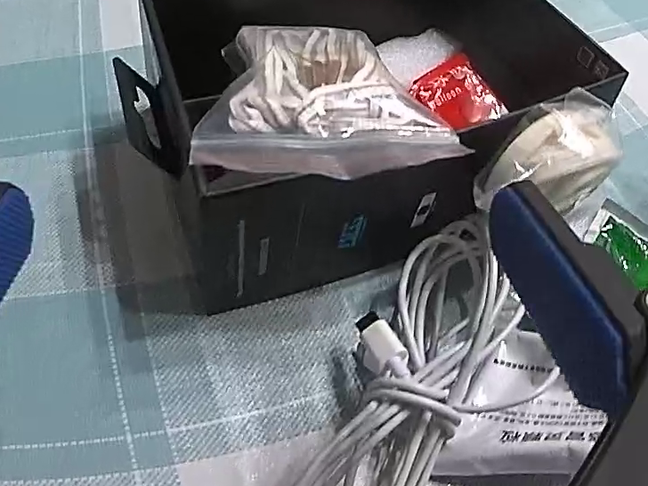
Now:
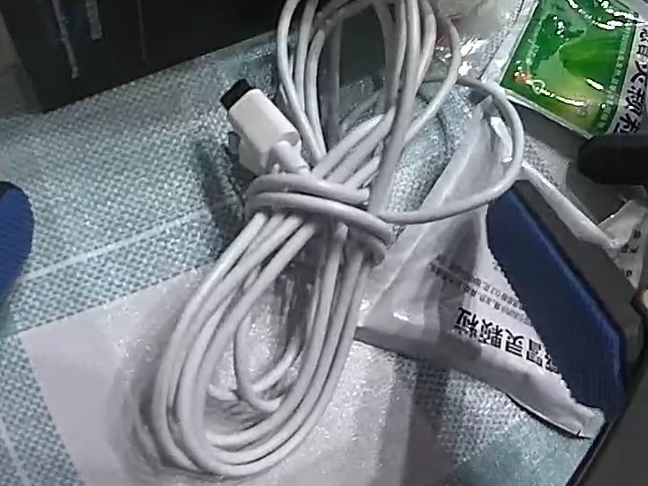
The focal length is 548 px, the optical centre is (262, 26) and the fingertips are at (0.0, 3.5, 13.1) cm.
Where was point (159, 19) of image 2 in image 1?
[305, 260]
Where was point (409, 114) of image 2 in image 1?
[483, 341]
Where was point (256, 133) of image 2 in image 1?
[378, 349]
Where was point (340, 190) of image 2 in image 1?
[429, 390]
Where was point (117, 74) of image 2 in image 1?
[267, 292]
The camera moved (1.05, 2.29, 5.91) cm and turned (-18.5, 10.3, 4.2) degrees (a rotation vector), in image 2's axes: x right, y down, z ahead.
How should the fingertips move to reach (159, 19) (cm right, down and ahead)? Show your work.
Same point in image 1: (305, 260)
Lens distortion: too large to triangulate
Depth by eye: about 13.2 cm
Right of the camera = (x - centre x) * depth / focal length = (159 - 262) * 13.2 / 548 = -2.5 cm
Down from the camera = (y - centre y) * depth / focal length = (19 - 26) * 13.2 / 548 = -0.2 cm
From the fingertips = (right, down, depth) - fingertips = (-2.5, -0.2, 13.2) - (0.0, 3.5, 13.1) = (-2.5, -3.7, 0.1) cm
Between the fingers? no
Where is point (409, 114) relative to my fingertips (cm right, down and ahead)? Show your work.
Same point in image 1: (483, 341)
Lens distortion: too large to triangulate
Depth by eye: about 11.3 cm
Right of the camera: about 3.2 cm
Down from the camera: about 1.9 cm
From the fingertips = (right, down, depth) - fingertips = (3.2, 1.9, 11.3) - (0.0, 3.5, 13.1) = (3.2, -1.6, -1.8) cm
Between the fingers? no
